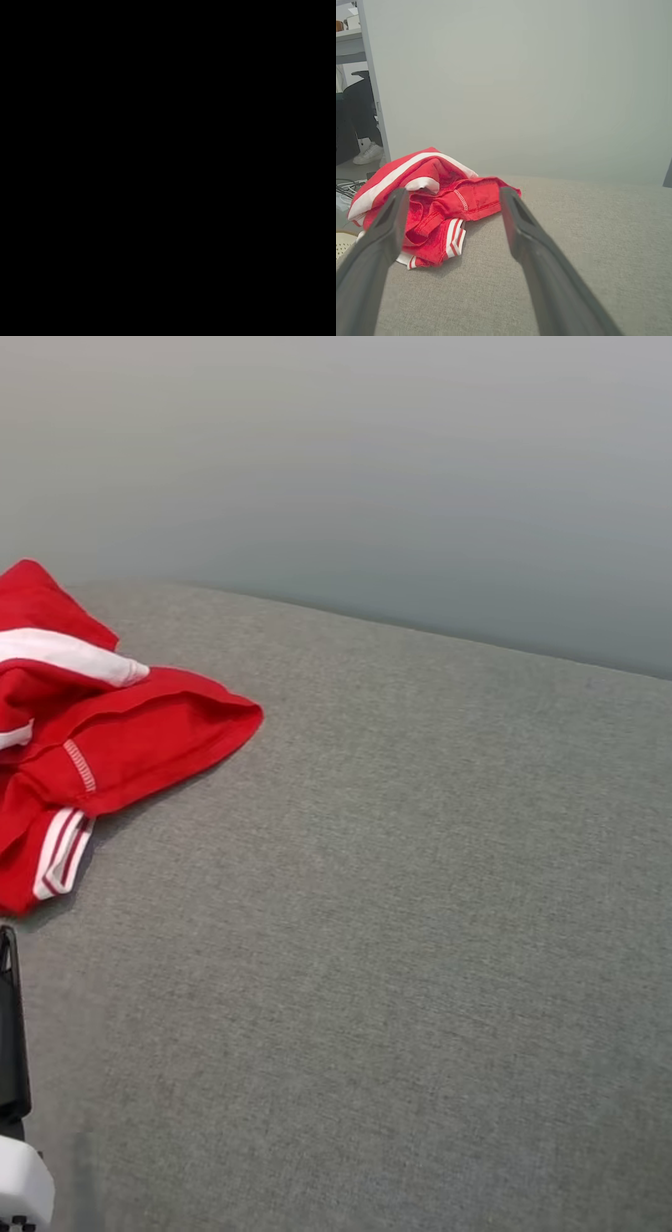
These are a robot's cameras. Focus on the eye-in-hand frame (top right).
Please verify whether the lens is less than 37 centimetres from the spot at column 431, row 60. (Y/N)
N.

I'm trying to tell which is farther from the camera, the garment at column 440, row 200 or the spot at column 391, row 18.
The more distant is the spot at column 391, row 18.

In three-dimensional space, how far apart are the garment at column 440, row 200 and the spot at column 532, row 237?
Approximately 25.2 centimetres.

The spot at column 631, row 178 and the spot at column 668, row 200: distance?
About 37.1 centimetres, straight-line.

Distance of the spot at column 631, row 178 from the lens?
It's about 79.0 centimetres away.

